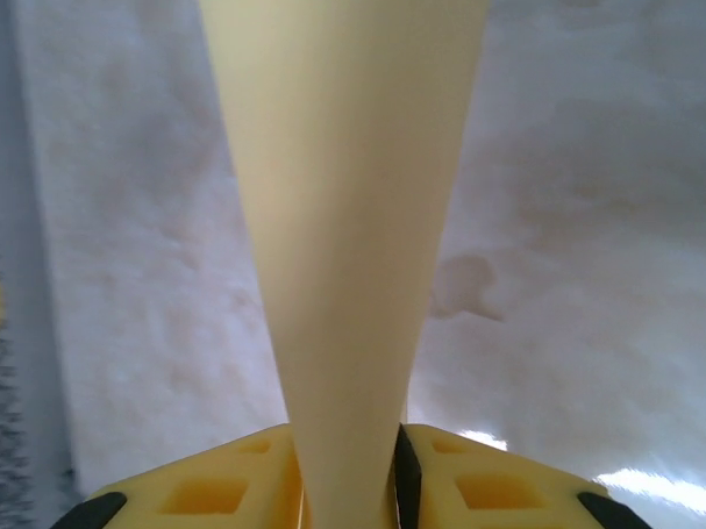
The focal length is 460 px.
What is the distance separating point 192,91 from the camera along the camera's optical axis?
29.6cm

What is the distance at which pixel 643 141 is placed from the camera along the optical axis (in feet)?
0.465

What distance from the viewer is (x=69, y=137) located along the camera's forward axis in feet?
1.447

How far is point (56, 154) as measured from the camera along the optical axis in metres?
0.470

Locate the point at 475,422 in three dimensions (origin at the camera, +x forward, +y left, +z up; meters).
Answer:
(0.190, -0.051, -0.066)

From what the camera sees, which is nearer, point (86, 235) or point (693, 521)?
point (693, 521)

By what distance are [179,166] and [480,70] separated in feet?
0.727

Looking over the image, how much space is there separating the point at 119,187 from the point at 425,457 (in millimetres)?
385

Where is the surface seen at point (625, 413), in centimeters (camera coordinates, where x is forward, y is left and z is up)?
(15.3, -9.2, -5.0)

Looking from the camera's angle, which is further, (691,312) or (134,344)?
(134,344)

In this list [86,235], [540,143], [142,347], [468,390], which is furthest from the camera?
[86,235]

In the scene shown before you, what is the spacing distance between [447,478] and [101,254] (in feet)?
1.428

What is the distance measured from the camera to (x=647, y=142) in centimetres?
14.1

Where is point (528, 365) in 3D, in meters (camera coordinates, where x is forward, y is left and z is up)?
(0.173, -0.067, -0.038)

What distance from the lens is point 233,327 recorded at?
0.974ft

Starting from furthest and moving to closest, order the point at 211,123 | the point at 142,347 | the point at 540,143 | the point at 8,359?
the point at 8,359 → the point at 142,347 → the point at 211,123 → the point at 540,143

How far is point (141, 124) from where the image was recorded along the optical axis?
0.345 metres

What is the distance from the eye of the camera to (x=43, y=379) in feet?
1.853

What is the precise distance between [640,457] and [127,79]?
0.395 metres

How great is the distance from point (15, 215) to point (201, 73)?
40.6cm

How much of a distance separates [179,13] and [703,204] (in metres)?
0.305

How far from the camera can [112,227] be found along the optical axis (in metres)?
0.400
